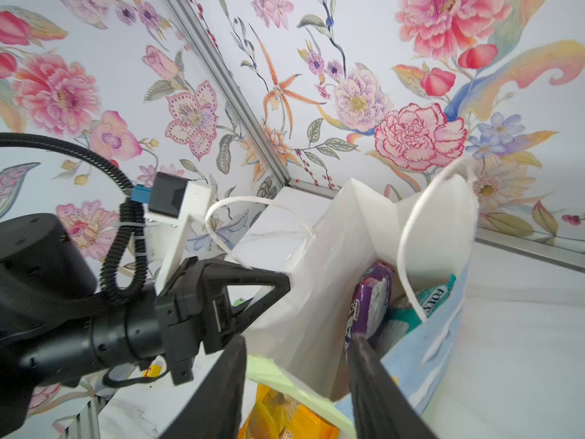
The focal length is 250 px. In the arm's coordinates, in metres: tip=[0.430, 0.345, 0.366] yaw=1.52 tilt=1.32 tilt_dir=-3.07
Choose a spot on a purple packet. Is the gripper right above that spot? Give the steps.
Purple packet: at (373, 290)
Where the gripper would land: below the image
Error right in the image ≈ 0.018 m
Error up in the image ≈ 0.122 m
Image right, in the arm's axes = (cos(yaw), sin(yaw)) = (cos(1.52), sin(1.52)) = (0.051, 0.999)
Image up, in the arm's axes = (-sin(yaw), cos(yaw)) = (-0.999, 0.051)
Move = error right · image right + error up · image up = 0.018 · (0.051, 0.999) + 0.122 · (-0.999, 0.051) = (-0.121, 0.024) m
New position = tip + move = (0.430, 0.345) + (-0.121, 0.024) = (0.309, 0.369) m
Length of the move = √((-0.121)² + 0.024²) = 0.123 m
Lined up (within 0.02 m)? 0.123 ≥ 0.02, so no
